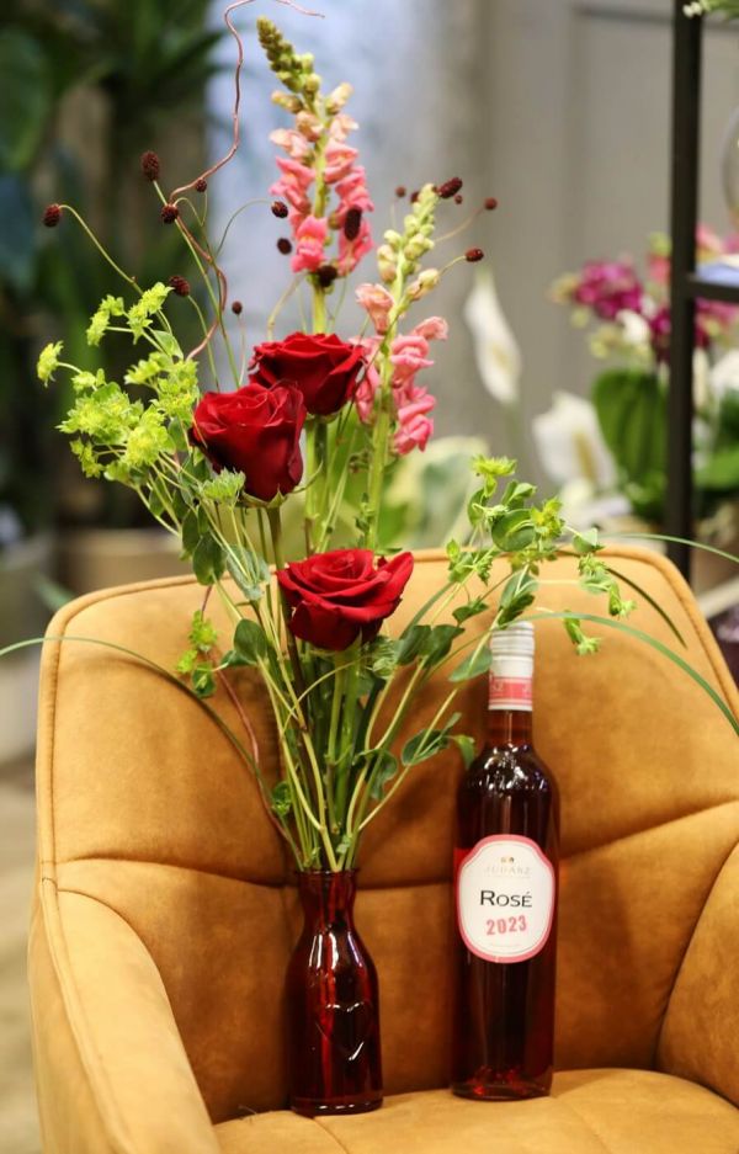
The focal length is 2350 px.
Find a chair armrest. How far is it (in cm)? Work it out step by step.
Pixel: (107, 1038)
Opposite edges: (51, 878), (144, 1152)
Apparent span = √((144 - 51)² + (1152 - 878)²) = 289 px
True span ≈ 17.0 cm
Depth = focal length × true span / apparent span = 2350 × 17.0 / 289 = 138.2 cm
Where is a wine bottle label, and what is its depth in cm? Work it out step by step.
Pixel: (505, 898)
Opposite edges: (504, 834), (506, 961)
Apparent span = √((506 - 504)² + (961 - 834)²) = 127 px
True span ≈ 8.4 cm
Depth = focal length × true span / apparent span = 2350 × 8.4 / 127 = 155.4 cm
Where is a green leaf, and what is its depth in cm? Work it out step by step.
Pixel: (632, 420)
Opposite edges: (620, 368), (647, 479)
Apparent span = √((647 - 620)² + (479 - 368)²) = 114 px
True span ≈ 12.1 cm
Depth = focal length × true span / apparent span = 2350 × 12.1 / 114 = 249.4 cm
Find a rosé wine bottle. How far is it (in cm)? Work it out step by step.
Pixel: (508, 895)
Opposite edges: (496, 1099), (515, 622)
Apparent span = √((515 - 496)² + (1099 - 622)²) = 477 px
True span ≈ 31.8 cm
Depth = focal length × true span / apparent span = 2350 × 31.8 / 477 = 156.7 cm
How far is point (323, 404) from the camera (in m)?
1.52
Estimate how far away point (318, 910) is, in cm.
154.8
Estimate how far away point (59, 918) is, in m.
1.47
